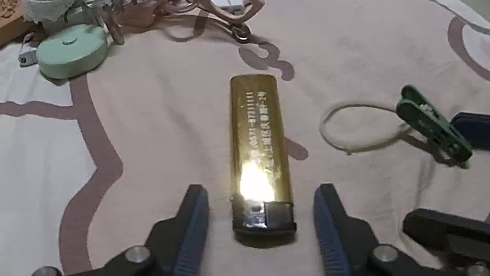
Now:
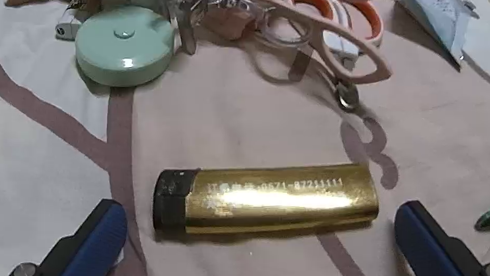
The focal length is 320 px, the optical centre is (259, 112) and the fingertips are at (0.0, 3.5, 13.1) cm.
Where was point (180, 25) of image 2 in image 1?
[108, 26]
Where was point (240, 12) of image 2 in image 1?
[147, 3]
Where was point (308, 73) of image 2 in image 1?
[207, 27]
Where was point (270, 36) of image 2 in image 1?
[174, 13]
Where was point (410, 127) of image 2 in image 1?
[297, 38]
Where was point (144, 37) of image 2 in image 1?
[85, 39]
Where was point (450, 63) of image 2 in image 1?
out of view
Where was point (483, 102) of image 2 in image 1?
[362, 6]
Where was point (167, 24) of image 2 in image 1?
[98, 28]
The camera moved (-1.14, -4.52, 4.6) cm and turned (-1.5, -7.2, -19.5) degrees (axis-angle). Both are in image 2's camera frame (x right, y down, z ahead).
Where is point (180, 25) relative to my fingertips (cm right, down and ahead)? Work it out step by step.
Match in image 1: (108, 26)
Lens distortion: too large to triangulate
Estimated depth ≈ 15.1 cm
Right of the camera ≈ -3.9 cm
Down from the camera ≈ -4.3 cm
From the fingertips = (right, down, depth) - fingertips = (-3.9, -4.3, 15.1) - (0.0, 3.5, 13.1) = (-3.9, -7.8, 2.0) cm
Would closing now pinch that exact spot? no
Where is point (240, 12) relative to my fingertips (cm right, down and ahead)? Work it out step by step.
Match in image 1: (147, 3)
Lens distortion: too large to triangulate
Estimated depth ≈ 15.5 cm
Right of the camera ≈ -0.9 cm
Down from the camera ≈ -5.0 cm
From the fingertips = (right, down, depth) - fingertips = (-0.9, -5.0, 15.5) - (0.0, 3.5, 13.1) = (-0.9, -8.5, 2.4) cm
Would closing now pinch that exact spot? no
